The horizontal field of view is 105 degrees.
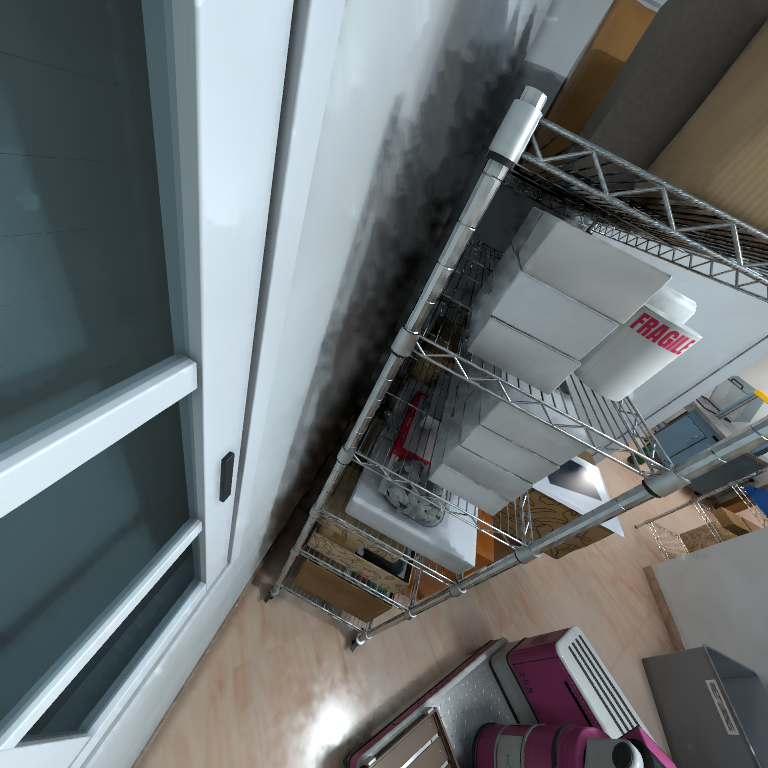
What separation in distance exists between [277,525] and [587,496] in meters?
1.506

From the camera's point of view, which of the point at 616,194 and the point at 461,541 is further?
the point at 461,541

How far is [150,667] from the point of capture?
530 mm

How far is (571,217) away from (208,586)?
183.8 centimetres

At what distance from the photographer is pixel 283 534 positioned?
1.634m

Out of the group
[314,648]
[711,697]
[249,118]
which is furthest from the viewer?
[711,697]

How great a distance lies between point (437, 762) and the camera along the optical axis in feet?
3.456

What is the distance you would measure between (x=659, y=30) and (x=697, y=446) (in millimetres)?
4948

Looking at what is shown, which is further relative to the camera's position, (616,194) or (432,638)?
(432,638)

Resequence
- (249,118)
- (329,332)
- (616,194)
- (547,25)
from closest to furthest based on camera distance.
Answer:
(249,118), (616,194), (329,332), (547,25)

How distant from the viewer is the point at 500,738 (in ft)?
3.382

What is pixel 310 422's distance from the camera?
795 millimetres

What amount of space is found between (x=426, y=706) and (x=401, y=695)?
252mm

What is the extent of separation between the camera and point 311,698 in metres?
1.230

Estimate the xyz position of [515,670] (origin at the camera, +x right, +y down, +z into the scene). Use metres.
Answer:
(0.553, 1.204, 1.216)

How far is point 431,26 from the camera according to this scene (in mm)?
303

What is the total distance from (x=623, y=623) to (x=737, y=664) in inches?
20.29

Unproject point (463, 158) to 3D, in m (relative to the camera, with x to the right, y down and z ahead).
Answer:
(0.260, -0.738, 0.947)

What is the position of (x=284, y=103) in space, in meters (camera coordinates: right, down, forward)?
(-0.060, -0.169, 0.175)

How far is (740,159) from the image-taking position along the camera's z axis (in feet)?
0.898

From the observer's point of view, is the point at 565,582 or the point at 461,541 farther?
the point at 565,582

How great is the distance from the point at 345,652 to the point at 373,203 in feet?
5.969

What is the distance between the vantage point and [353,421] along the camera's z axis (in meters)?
2.433
